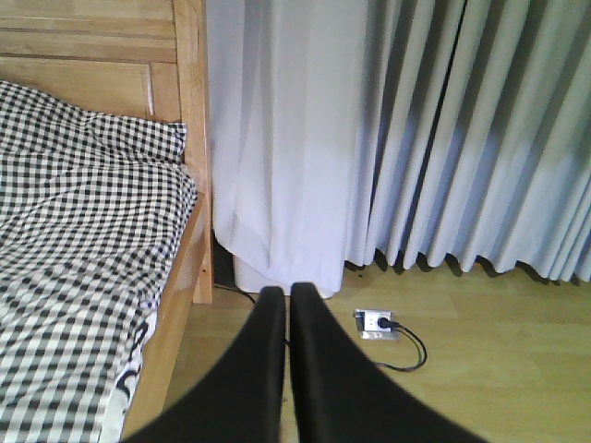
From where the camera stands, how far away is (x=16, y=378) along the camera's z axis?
511mm

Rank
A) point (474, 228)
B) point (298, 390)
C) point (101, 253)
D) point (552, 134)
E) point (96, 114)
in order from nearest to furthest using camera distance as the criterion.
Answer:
point (298, 390) → point (101, 253) → point (96, 114) → point (552, 134) → point (474, 228)

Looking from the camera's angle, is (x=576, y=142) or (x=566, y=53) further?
(x=576, y=142)

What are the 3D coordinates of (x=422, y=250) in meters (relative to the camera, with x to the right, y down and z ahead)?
(0.491, 0.174, 1.653)

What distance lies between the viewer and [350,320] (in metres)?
1.437

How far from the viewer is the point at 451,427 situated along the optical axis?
0.060 m

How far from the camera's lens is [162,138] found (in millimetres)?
1131

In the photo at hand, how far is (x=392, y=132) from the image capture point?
4.475 ft

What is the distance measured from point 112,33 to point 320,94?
526mm

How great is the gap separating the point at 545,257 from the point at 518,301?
189 mm

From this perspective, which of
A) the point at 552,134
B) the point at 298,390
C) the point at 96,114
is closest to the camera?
the point at 298,390

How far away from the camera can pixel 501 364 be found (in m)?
1.326

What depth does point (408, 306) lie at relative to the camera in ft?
4.953

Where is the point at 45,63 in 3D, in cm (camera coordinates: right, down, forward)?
(-56.0, -32.5, 107.6)

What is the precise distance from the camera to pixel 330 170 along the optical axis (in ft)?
4.254

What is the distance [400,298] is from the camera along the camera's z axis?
1540 millimetres

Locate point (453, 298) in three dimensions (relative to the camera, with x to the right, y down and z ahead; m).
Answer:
(0.569, 0.326, 1.561)

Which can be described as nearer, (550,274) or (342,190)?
(342,190)

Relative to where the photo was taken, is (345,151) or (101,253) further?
(345,151)

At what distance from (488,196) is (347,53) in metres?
0.687

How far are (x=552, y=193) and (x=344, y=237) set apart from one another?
0.713 meters

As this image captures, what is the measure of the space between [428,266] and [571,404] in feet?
2.009

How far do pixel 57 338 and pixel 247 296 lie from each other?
0.956m
